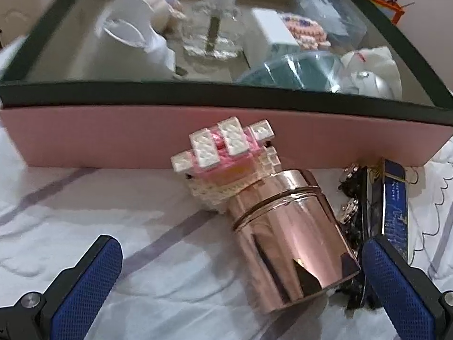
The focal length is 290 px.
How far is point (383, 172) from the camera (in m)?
0.171
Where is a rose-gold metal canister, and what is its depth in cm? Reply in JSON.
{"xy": [295, 248], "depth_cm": 10.6}
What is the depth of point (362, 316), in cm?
12.4
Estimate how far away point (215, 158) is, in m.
0.109
